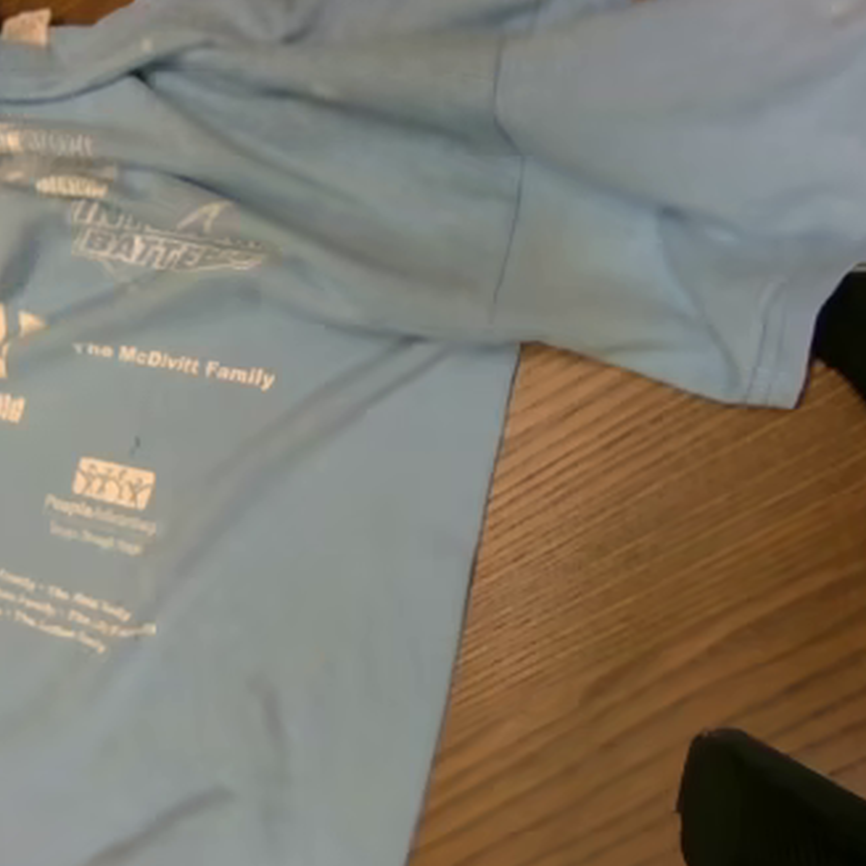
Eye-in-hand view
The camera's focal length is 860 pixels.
### Gripper-to-white tag alignment offset, please. Use m. A rough figure will do. Count left and up as positive.
0.15, 0.09

### lateral delta fingertips to the light blue T-shirt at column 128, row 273
Use m. A rough figure will do. Positive means left.
0.09

### If we only count the gripper's forward direction, how far is the white tag from the fingertips? Use m. A rough figure will do.
0.40

### What's the z-distance of the light blue T-shirt from the camera? Use m. A rough figure will do.
0.40

